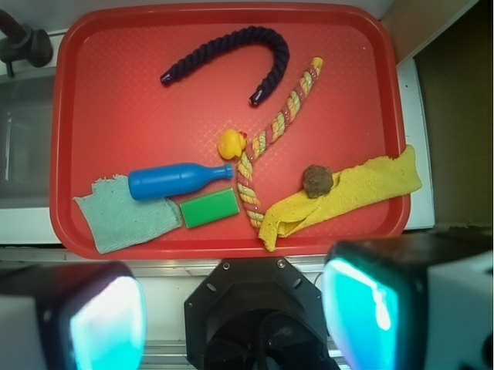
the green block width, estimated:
1.2 inches
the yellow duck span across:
1.1 inches
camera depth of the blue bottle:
10.5 inches
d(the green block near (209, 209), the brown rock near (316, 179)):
4.9 inches
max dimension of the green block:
2.4 inches
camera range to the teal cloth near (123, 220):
11.1 inches
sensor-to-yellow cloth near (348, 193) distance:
11.3 inches
